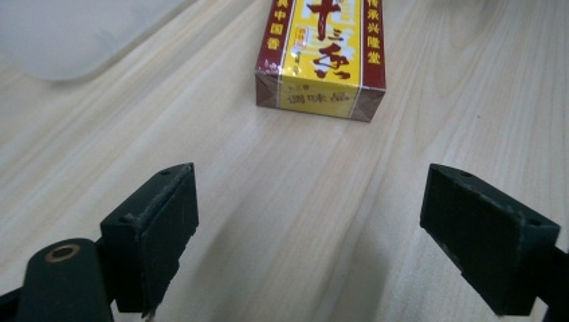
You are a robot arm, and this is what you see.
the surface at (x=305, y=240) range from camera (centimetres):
12
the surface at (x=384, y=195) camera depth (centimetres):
13
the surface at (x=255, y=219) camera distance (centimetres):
12
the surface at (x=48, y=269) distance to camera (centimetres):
5
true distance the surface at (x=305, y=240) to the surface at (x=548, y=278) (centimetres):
7
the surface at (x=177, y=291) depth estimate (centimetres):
11
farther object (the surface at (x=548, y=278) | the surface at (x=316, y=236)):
surface at (x=316, y=236)
